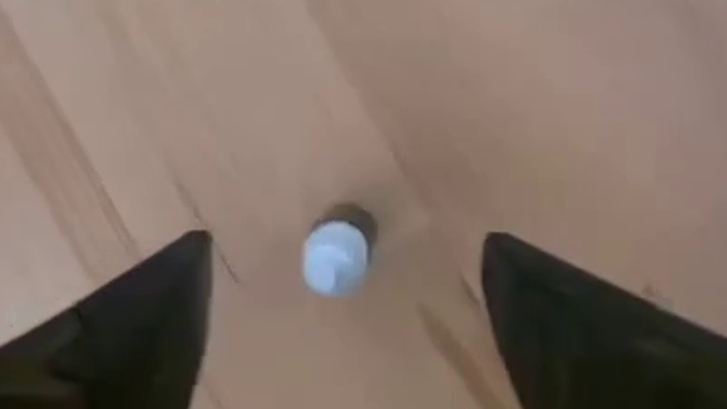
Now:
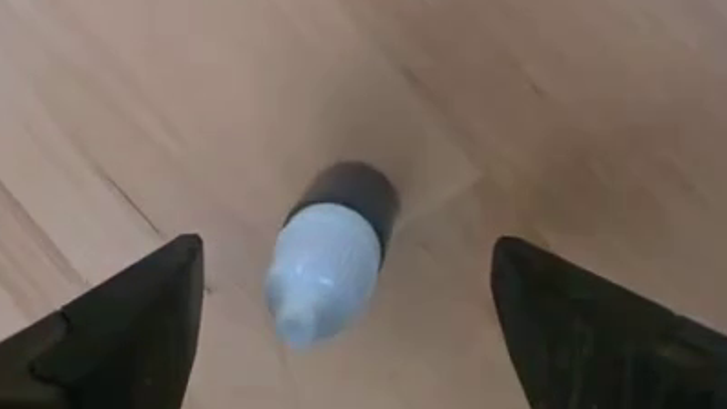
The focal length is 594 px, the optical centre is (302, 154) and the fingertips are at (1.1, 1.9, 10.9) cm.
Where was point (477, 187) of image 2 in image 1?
[427, 229]
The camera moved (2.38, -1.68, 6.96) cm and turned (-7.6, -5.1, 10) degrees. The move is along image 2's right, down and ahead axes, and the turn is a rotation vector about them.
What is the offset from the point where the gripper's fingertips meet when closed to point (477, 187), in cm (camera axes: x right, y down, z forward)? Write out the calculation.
Same point in image 1: (427, 229)
Lens distortion: small
With the camera's turn undone = (427, 229) rotated by (7.6, 5.1, -10) degrees = (487, 123)
Shift in y = 123 - 187 = -64 px
Pixels from centre = 123 - 154 = -31 px
Depth = (focal length * move down - pixels from centre * move ahead) / shift = (594 * (-1.68) - (-31) * 6.96) / (-64) = (-997.92 - (-215.76)) / (-64) = -782.16 / (-64) = 12.2 cm
Right of the camera = (x - centre x) * depth / focal length = (477 - 302) * 12.2 / 594 = 3.6 cm
Down from the camera = (y - centre y) * depth / focal length = (187 - 154) * 12.2 / 594 = 0.7 cm
From the fingertips = (right, down, depth) - fingertips = (3.6, 0.7, 12.2) - (1.1, 1.9, 10.9) = (2.5, -1.2, 1.3) cm
Would the fingertips close on that exact spot? no
